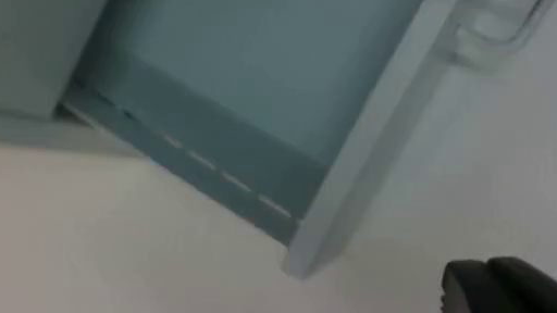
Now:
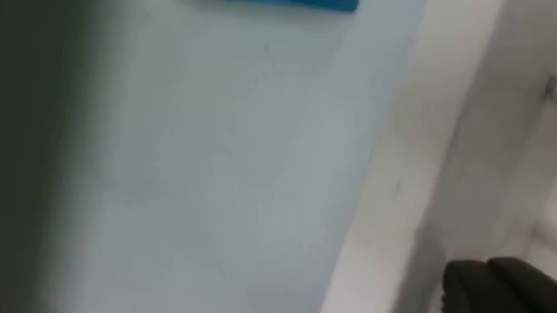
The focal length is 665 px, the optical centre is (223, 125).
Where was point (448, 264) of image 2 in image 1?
on the gripper
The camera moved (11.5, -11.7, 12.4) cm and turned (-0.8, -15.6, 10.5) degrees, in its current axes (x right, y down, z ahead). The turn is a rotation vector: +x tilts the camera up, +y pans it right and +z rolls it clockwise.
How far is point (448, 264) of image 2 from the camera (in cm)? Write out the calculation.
Match in image 1: it moves with the camera, so can't triangulate
Estimated depth ≈ 11.7 cm
